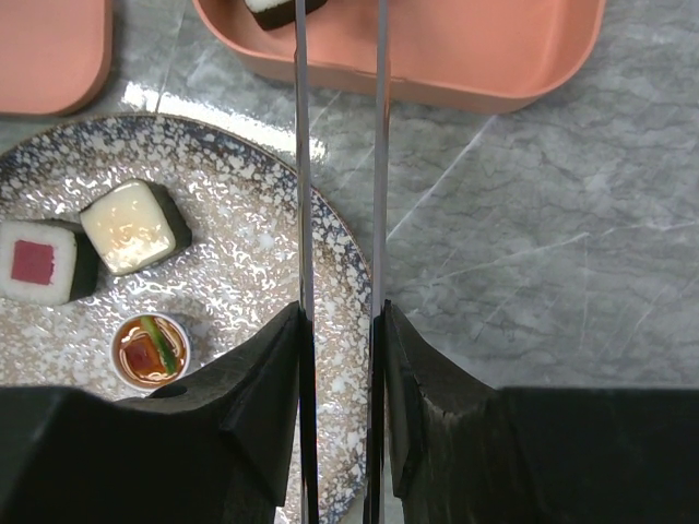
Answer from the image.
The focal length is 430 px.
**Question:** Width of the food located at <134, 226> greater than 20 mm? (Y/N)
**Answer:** Y

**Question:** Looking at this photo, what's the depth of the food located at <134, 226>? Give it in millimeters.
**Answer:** 216 mm

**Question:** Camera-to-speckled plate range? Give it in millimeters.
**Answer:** 234 mm

